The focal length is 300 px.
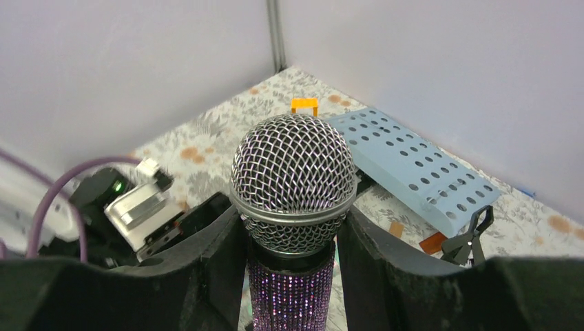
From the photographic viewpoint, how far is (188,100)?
2.956 feet

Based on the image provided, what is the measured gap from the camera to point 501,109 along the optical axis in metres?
0.597

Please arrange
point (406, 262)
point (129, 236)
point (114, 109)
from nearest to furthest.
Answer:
point (406, 262), point (129, 236), point (114, 109)

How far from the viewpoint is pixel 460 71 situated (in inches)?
24.23

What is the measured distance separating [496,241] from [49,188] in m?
0.738

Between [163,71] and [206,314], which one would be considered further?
[163,71]

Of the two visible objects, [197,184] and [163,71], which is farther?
[163,71]

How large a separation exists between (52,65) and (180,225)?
0.581 meters

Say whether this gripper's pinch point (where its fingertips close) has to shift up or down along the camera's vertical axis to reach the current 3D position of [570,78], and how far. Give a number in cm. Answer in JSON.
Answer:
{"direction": "up", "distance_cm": 16.7}

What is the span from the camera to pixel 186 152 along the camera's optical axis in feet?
2.601

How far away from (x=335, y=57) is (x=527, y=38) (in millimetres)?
471

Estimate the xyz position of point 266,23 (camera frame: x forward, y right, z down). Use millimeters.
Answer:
(941, -89, -460)

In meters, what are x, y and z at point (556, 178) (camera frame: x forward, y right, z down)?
(0.591, 0.526, 0.019)

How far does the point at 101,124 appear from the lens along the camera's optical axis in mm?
763

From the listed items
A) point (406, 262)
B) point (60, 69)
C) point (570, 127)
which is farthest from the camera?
point (60, 69)

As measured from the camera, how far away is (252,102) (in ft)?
3.018

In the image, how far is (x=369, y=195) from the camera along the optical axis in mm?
671

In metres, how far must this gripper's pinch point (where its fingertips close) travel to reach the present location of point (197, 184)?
0.617

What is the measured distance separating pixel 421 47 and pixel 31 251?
79.0 cm

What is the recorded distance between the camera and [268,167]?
0.331 feet

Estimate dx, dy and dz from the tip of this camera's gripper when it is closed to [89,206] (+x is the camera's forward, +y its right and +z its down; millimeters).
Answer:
(163, -217, 21)

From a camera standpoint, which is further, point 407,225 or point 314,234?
point 407,225

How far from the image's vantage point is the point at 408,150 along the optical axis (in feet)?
2.328

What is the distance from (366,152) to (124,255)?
1.676 ft

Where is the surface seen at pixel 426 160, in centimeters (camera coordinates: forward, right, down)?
(69.2, 30.7, -2.0)

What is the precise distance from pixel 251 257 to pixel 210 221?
219 mm

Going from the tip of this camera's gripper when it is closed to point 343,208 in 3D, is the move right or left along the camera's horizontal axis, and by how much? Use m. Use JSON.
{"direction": "right", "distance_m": 0.019}
